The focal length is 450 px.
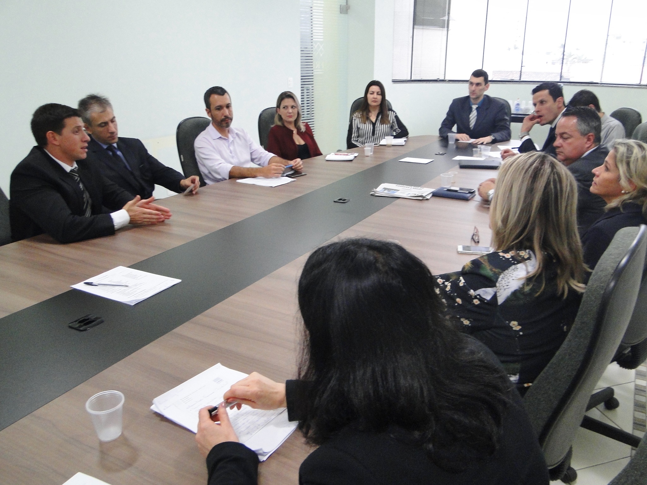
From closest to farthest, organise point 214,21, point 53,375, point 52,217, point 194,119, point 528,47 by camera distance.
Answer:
1. point 53,375
2. point 52,217
3. point 194,119
4. point 214,21
5. point 528,47

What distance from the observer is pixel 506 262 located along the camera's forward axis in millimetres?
1203

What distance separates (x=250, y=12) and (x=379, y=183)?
2.93 meters

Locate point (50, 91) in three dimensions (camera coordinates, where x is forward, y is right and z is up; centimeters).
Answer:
(325, -196, 108)

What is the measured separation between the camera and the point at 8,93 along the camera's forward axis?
3.04 meters

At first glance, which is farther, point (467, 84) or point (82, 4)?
point (467, 84)

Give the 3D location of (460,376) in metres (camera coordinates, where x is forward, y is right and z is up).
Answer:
(0.70, 0.21, -0.21)

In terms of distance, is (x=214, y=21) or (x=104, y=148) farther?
(x=214, y=21)

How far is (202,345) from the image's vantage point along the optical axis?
125 centimetres

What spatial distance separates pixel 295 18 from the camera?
5367 millimetres

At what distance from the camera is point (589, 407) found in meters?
1.82

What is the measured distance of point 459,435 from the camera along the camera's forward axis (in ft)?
2.11

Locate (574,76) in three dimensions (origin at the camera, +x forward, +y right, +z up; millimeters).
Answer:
(5723, 3159, 2096)

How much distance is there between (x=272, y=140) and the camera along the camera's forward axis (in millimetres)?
3883

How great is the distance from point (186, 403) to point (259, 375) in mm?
176

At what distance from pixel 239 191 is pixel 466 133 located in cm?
287

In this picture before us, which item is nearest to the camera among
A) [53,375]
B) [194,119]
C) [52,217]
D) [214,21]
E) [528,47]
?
[53,375]

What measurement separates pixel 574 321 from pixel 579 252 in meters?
0.25

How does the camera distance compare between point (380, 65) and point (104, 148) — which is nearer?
point (104, 148)

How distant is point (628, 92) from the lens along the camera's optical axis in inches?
211

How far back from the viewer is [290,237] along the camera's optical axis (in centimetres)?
204

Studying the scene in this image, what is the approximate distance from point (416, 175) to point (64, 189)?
213 centimetres

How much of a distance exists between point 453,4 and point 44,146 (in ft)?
18.9
